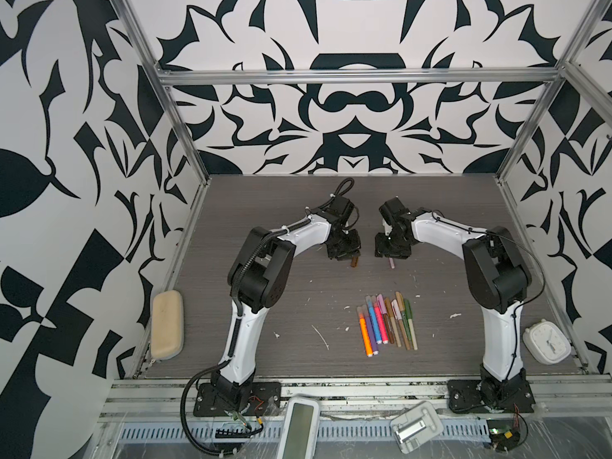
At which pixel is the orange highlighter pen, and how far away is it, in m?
(365, 335), 0.841 m
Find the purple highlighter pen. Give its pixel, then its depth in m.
(371, 335), 0.840 m
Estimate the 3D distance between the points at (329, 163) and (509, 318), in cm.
83.5
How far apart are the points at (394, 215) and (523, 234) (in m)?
0.595
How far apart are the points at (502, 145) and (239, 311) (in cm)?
107.4
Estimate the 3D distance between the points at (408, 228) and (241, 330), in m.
0.423
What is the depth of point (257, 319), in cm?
58.3
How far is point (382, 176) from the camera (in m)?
1.262
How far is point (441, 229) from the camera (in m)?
0.659
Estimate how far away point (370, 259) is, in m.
0.991
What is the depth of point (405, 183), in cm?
126.2
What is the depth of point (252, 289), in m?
0.557
